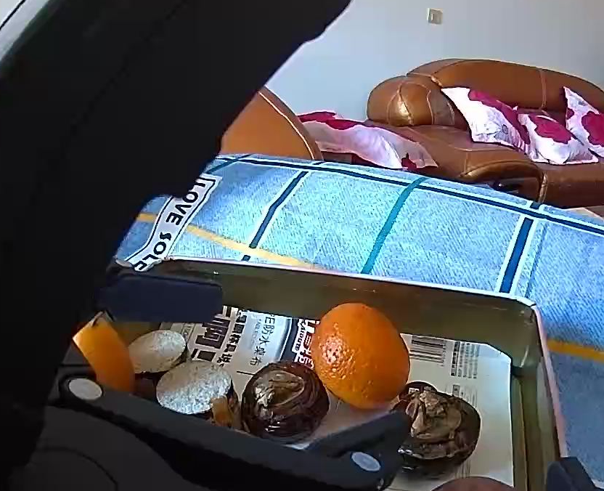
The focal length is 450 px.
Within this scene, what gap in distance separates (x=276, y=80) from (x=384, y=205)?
211.7 cm

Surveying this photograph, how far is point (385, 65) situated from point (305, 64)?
0.467 metres

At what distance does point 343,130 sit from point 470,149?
0.715 m

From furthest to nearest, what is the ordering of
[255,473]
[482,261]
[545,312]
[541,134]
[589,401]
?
[541,134] > [482,261] > [545,312] > [589,401] > [255,473]

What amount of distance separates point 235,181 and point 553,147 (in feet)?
7.109

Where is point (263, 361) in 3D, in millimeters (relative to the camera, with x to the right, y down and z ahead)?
(-21, 57, 222)

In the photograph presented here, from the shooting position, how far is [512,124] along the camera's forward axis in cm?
193.8

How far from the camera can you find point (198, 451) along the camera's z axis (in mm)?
77

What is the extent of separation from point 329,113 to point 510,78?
1263 millimetres

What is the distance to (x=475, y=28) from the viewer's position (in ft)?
7.945

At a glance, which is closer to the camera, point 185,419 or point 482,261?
point 185,419

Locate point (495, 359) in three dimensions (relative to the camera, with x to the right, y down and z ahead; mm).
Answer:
(95, 55, 201)

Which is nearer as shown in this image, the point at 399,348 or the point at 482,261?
the point at 399,348

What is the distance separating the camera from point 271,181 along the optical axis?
318mm

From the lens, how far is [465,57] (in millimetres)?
2486

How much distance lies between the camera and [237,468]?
0.254ft

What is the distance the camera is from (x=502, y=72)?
2.347 metres

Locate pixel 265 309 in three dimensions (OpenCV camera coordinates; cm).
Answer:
(-2.0, 3.4, 23.7)

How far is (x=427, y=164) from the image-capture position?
5.023 feet

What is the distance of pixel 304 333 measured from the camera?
0.231 m

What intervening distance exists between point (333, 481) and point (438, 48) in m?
2.744

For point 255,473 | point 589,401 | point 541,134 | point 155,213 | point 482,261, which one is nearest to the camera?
point 255,473
